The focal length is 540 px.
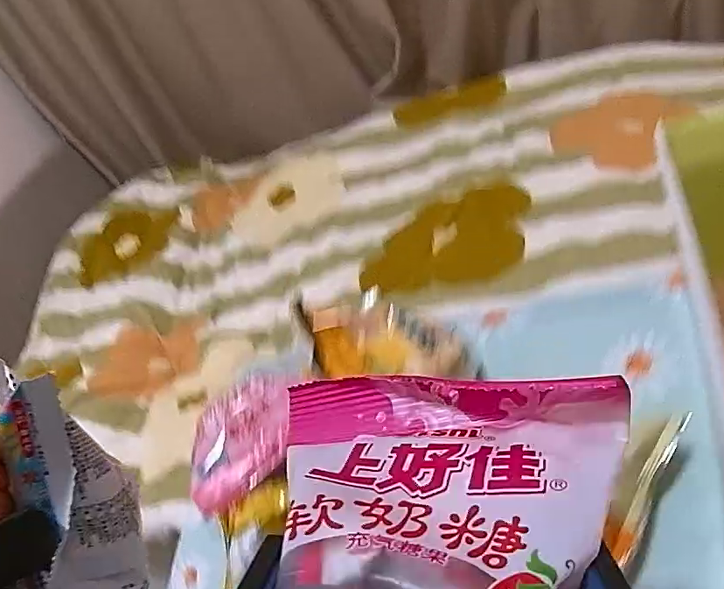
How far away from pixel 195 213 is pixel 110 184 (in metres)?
0.498

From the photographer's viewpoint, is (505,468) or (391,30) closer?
(505,468)

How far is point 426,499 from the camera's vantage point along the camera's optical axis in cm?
9.9

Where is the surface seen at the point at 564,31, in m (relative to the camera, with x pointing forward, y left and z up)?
(1.162, -0.466, 0.681)

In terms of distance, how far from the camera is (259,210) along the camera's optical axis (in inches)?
45.77

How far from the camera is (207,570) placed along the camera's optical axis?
1.041ft

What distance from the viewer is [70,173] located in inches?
56.99

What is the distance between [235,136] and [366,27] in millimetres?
517

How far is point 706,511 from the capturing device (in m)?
0.201

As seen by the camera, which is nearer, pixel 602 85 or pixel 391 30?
pixel 602 85

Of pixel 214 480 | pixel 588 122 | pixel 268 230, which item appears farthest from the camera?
pixel 268 230

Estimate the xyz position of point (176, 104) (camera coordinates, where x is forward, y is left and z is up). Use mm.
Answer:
(1489, 562, 590)

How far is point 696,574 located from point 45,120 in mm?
1842

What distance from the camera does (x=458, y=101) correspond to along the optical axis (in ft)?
3.734

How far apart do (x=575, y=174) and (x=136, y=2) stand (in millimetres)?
1263

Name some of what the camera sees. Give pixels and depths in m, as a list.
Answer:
- shrimp bag (97, 515): 0.250 m
- pink strawberry soft-candy bag (447, 478): 0.101 m

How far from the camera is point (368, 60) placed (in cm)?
133.0

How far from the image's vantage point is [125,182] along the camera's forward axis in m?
1.618
